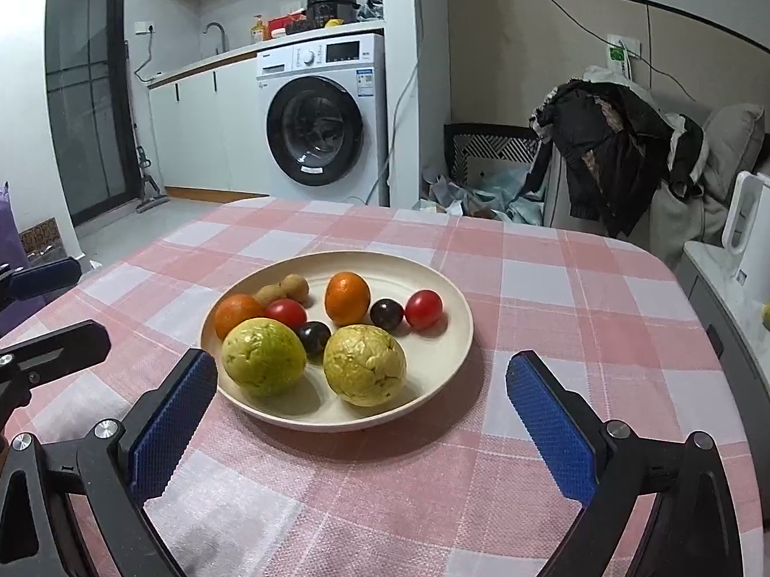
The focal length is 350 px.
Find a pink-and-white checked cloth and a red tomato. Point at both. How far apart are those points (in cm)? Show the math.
Pink-and-white checked cloth: at (442, 503), depth: about 14.2 cm
Red tomato: at (423, 309), depth: about 25.2 cm
Difference in the image plane: about 8.6 cm
Depth difference = 25.2 - 14.2 = 11.0 cm
Total distance = sqrt(difference in the image plane^2 + depth difference^2) = sqrt(8.6^2 + 11.0^2) = 14.0 cm
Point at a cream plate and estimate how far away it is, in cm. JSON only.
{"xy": [436, 356], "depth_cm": 23.1}
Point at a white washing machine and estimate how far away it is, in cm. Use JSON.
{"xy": [321, 91], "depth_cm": 133.3}
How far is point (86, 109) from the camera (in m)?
1.691
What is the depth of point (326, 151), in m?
1.537
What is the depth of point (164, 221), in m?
1.957
